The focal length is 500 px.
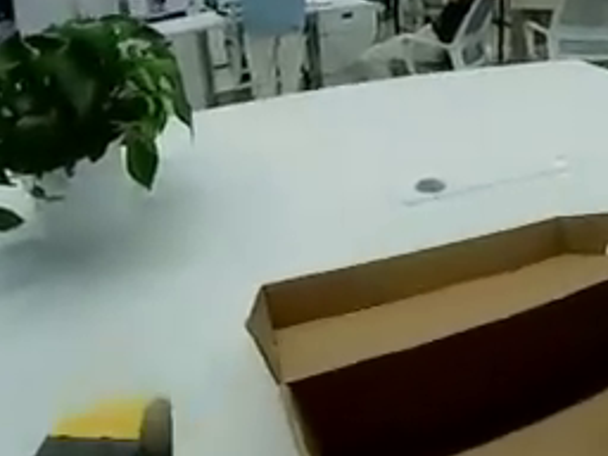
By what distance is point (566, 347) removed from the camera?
0.309 meters

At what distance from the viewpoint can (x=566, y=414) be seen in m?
0.304

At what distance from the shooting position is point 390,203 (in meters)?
0.628

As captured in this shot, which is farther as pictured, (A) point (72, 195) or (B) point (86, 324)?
(A) point (72, 195)

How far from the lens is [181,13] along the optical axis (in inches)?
195.01

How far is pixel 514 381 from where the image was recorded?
1.022 ft

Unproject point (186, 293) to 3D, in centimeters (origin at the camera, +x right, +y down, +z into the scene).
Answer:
(-12.9, 7.0, 52.8)

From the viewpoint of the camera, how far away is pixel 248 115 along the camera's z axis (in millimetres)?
1044

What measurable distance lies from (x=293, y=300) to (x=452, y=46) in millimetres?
2422

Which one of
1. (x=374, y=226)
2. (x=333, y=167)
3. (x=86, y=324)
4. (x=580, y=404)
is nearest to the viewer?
(x=580, y=404)

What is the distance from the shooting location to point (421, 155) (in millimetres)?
739

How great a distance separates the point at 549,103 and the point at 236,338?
2.530 feet

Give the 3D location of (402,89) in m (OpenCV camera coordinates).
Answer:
(0.213, -0.309, 1.071)

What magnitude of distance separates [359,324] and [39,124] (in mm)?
400

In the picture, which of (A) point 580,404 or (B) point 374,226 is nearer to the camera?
(A) point 580,404

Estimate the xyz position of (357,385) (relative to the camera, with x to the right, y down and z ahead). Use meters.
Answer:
(0.028, 0.094, 0.289)

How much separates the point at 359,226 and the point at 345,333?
0.242 m

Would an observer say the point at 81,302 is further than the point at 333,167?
No

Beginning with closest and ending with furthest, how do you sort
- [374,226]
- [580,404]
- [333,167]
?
[580,404] → [374,226] → [333,167]

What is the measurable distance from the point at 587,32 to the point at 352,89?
6.828 ft

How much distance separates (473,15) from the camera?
7.808ft

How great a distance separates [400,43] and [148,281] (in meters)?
2.522

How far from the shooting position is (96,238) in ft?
2.087
